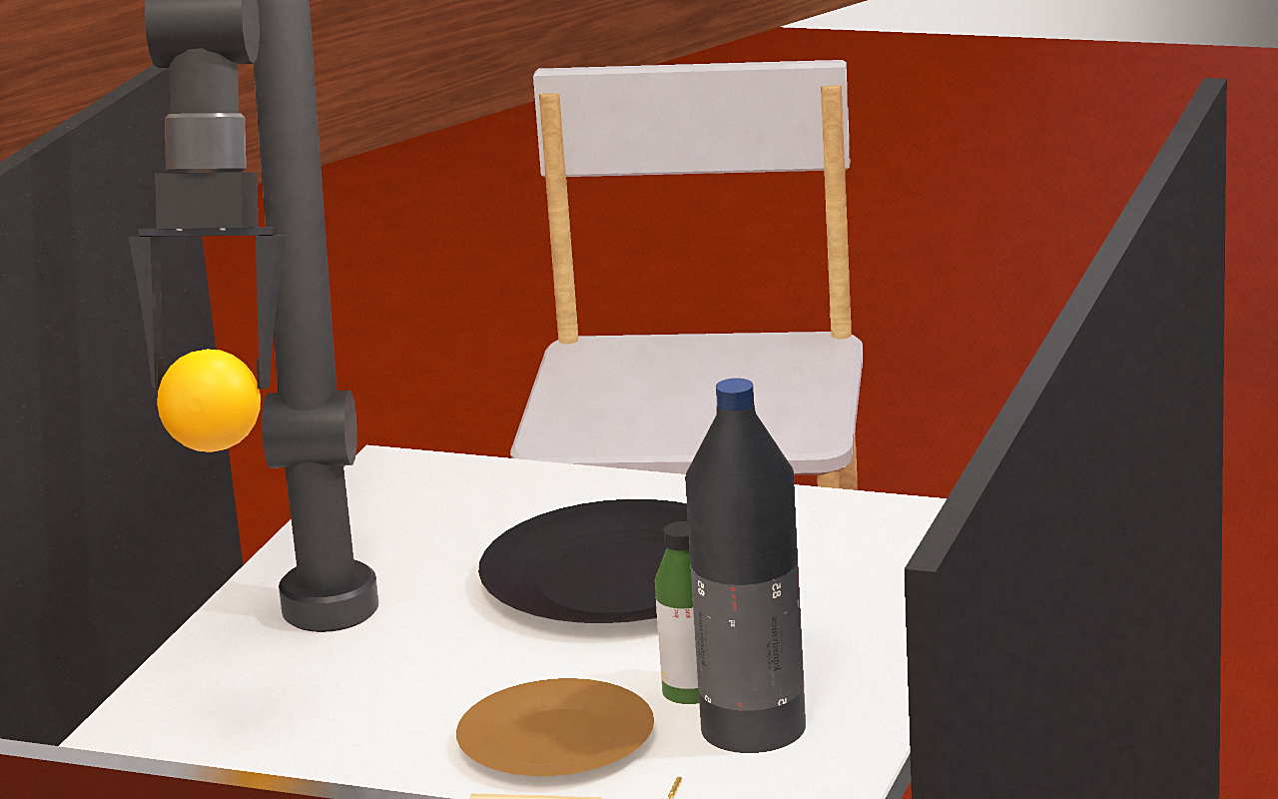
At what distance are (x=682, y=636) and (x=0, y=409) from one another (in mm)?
681

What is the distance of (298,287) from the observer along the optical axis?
2.768 m

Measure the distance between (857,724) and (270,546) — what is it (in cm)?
67.4

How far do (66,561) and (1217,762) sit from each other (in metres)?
1.120

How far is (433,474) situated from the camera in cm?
315.5

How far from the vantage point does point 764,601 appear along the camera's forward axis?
2.551m

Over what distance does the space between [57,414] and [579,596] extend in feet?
1.734

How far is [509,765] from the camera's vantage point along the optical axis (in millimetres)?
2587

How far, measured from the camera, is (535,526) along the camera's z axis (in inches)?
117.57

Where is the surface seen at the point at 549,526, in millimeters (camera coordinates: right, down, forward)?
(-85, 120, 2990)

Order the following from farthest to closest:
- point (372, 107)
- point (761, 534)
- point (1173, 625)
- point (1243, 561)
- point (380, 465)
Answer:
point (372, 107)
point (1243, 561)
point (380, 465)
point (1173, 625)
point (761, 534)

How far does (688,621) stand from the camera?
2.656m

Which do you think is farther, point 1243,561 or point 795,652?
point 1243,561

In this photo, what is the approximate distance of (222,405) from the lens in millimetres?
2371

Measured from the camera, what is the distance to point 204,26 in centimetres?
235.6

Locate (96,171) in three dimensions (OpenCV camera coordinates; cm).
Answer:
(-51.6, -21.7, 300.5)

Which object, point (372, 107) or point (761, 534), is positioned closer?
point (761, 534)

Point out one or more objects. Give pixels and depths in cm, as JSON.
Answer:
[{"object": "bottle", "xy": [745, 581], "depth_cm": 254.2}]
